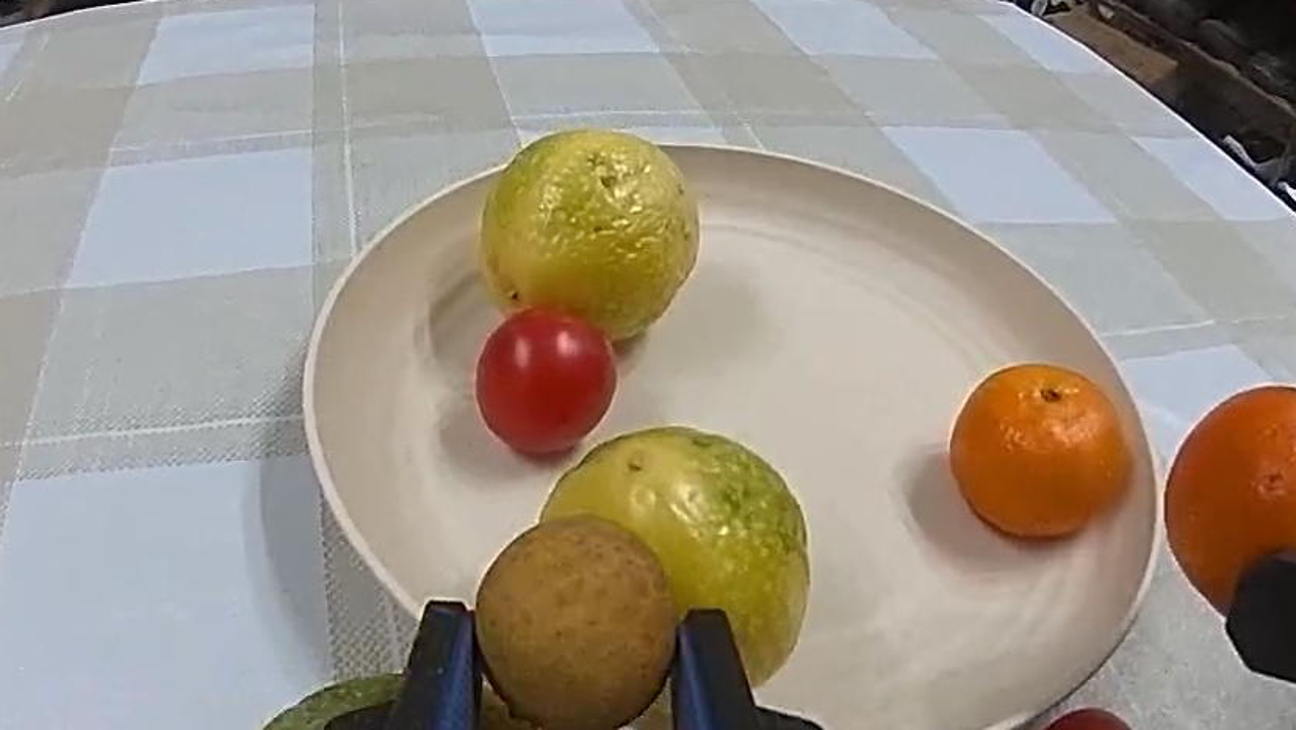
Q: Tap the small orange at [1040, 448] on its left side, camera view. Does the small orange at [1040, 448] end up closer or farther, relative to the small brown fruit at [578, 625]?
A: farther
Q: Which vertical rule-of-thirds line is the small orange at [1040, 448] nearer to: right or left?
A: right
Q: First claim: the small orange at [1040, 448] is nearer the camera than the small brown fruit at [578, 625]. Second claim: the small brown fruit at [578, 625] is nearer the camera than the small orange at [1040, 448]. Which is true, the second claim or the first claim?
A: the second claim
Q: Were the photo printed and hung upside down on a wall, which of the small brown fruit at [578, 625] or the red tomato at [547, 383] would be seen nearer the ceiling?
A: the small brown fruit
